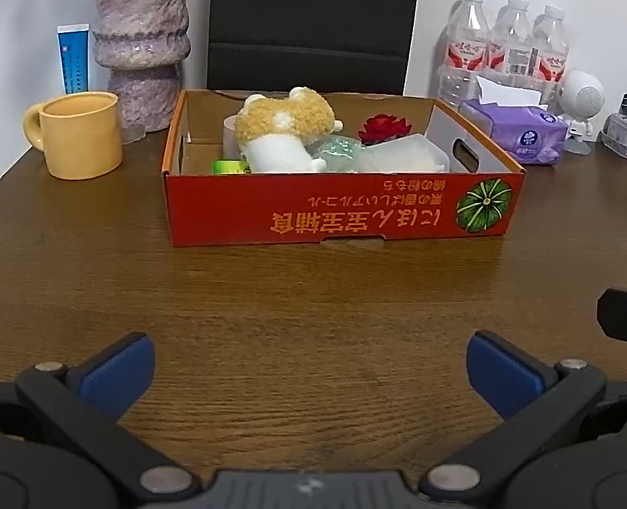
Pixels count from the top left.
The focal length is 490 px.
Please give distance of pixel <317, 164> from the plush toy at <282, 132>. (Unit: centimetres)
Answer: 4.7 centimetres
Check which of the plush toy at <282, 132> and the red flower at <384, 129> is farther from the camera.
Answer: the red flower
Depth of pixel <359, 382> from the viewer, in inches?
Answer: 12.3 inches
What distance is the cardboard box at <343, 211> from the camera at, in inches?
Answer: 16.7 inches
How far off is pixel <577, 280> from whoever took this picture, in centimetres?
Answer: 42.5 centimetres
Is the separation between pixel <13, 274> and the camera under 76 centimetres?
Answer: yes
